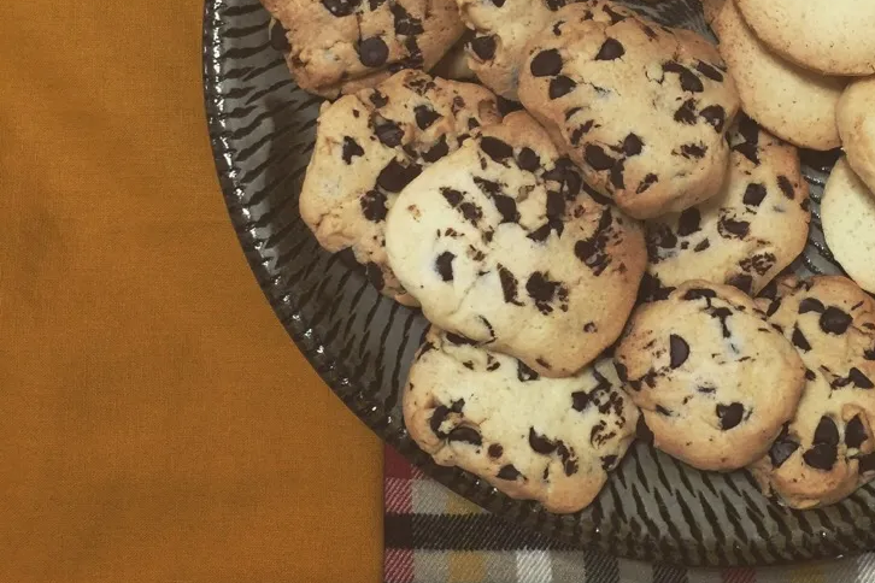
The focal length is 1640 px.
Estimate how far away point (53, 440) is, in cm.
43.1
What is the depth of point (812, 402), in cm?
37.3
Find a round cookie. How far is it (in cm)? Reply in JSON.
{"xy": [517, 249], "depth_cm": 36.1}
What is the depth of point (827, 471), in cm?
36.6
